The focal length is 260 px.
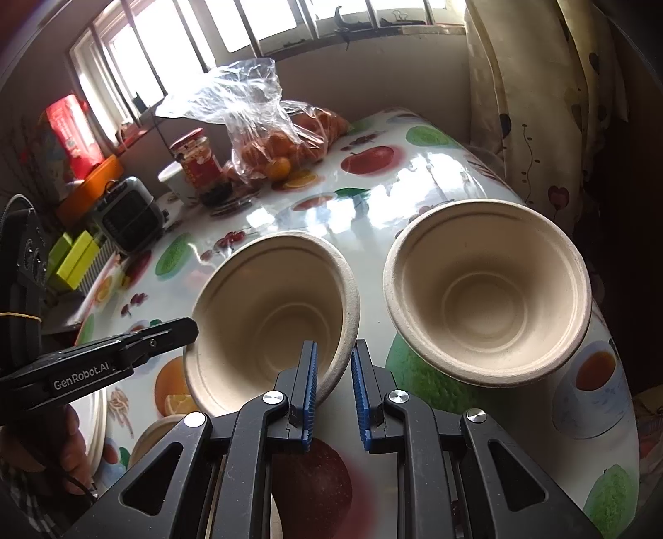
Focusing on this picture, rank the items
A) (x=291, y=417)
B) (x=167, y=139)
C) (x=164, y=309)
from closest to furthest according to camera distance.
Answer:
(x=291, y=417) < (x=164, y=309) < (x=167, y=139)

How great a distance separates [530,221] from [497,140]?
49.7 centimetres

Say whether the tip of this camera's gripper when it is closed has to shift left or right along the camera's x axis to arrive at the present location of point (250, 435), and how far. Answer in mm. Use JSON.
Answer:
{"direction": "left", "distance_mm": 24}

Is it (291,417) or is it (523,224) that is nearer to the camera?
(291,417)

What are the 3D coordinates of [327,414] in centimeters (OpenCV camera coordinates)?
(-0.2, 8.7, 15.2)

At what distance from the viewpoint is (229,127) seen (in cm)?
35.5

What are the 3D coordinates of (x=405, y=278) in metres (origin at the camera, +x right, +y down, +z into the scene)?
(0.045, -0.002, 0.151)

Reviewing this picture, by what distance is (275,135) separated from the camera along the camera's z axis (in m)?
0.347

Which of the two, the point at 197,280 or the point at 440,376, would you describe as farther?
the point at 197,280

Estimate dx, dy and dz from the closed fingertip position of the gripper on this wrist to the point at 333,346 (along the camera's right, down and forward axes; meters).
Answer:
(0.001, 0.008, 0.041)

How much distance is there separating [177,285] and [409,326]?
0.289 m

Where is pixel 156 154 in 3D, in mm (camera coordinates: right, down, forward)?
(-524, -385, 564)

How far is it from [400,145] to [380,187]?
114 mm

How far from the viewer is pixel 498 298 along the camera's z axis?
0.157 metres

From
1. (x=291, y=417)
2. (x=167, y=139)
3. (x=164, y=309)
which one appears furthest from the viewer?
(x=167, y=139)

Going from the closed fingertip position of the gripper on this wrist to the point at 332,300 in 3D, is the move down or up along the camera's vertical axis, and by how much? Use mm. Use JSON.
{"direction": "up", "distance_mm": 24}

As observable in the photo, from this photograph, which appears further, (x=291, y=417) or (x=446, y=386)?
(x=446, y=386)

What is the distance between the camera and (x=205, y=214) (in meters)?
0.396

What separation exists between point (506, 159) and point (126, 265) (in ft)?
2.408

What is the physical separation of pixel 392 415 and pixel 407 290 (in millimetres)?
88

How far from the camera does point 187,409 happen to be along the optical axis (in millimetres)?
176

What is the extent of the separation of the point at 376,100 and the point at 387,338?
0.564 meters

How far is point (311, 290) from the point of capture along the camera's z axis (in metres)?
0.185

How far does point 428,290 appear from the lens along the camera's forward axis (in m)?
0.166

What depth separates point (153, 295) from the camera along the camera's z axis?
0.295 meters

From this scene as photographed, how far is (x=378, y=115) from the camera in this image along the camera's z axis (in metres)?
0.454

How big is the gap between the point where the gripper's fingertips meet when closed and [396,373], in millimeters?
56
